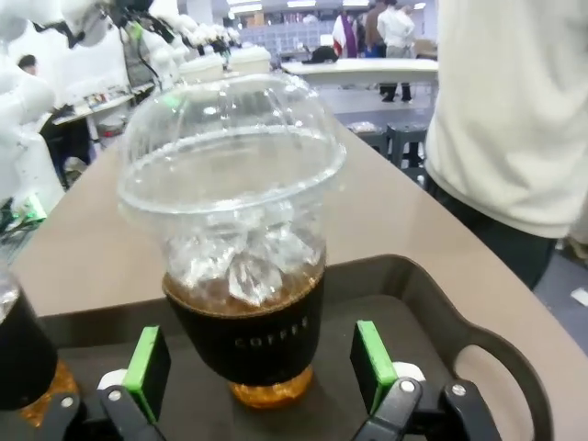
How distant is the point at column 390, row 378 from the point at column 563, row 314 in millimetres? Approximately 1651 mm.
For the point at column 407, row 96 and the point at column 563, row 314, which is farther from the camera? The point at column 407, row 96.
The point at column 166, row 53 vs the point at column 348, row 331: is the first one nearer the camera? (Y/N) N.
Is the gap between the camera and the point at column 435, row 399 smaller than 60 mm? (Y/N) N.
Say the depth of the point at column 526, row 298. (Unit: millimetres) Approximately 237 mm.
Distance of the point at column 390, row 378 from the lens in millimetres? Approximately 92 mm.
